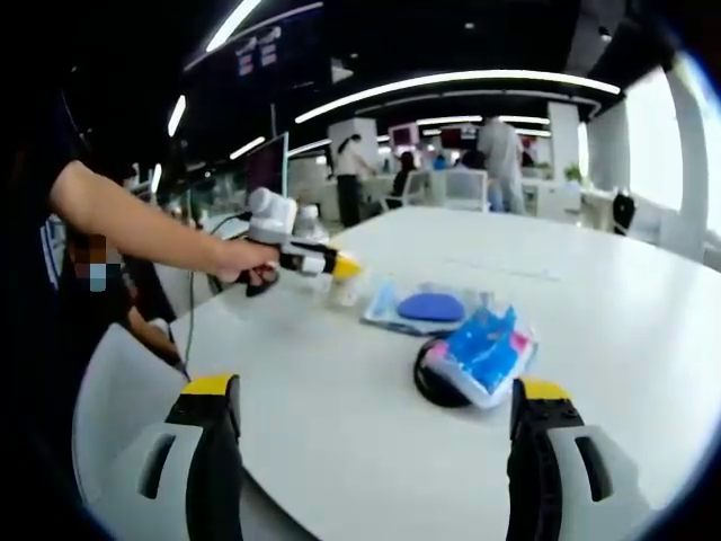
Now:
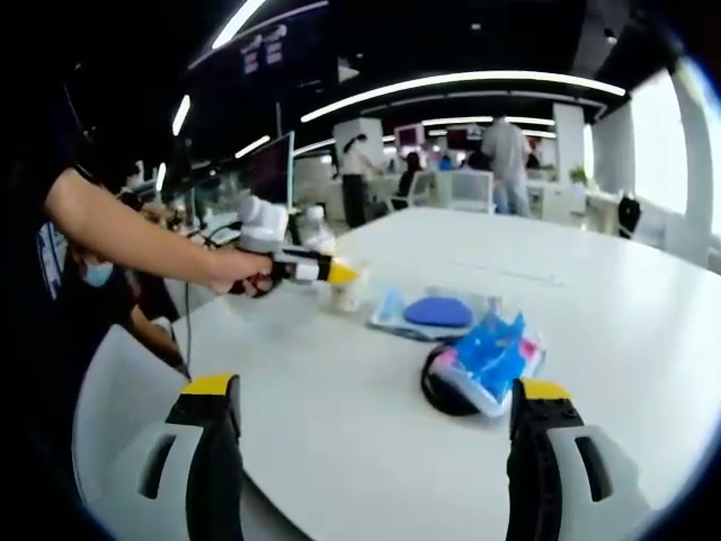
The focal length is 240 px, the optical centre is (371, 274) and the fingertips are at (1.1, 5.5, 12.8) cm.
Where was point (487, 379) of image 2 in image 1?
[478, 371]
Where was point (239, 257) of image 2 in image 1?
[246, 248]
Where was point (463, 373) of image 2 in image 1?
[455, 365]
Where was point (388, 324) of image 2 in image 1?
[381, 319]
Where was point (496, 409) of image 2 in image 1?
[487, 400]
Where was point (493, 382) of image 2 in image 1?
[485, 374]
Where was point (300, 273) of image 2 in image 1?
[306, 265]
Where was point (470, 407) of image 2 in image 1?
[462, 398]
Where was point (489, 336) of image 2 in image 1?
[481, 329]
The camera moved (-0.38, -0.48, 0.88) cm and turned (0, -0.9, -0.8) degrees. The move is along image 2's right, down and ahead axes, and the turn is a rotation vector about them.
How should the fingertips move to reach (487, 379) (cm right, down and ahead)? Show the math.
In image 1: (478, 371)
Lens distortion: too large to triangulate
Depth by eye ≈ 21.6 cm
Right of the camera ≈ 12.3 cm
Down from the camera ≈ 11.2 cm
Offset = (right, down, depth) - fingertips = (12.3, 11.2, 21.6) - (1.1, 5.5, 12.8) = (11.2, 5.7, 8.8) cm
Is that point where the fingertips would close? no
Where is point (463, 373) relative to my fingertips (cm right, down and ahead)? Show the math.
In image 1: (455, 365)
Lens distortion: too large to triangulate
Depth by eye ≈ 21.4 cm
Right of the camera ≈ 9.2 cm
Down from the camera ≈ 10.0 cm
Offset = (right, down, depth) - fingertips = (9.2, 10.0, 21.4) - (1.1, 5.5, 12.8) = (8.1, 4.5, 8.6) cm
Is that point where the fingertips would close? no
